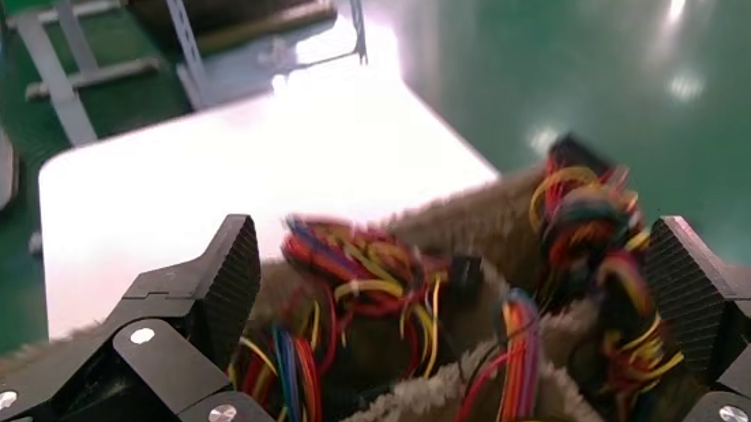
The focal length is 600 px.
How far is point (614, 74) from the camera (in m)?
2.313
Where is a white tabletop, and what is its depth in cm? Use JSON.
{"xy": [241, 169], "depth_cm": 85.9}
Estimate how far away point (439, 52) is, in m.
2.591
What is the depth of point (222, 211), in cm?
79.4
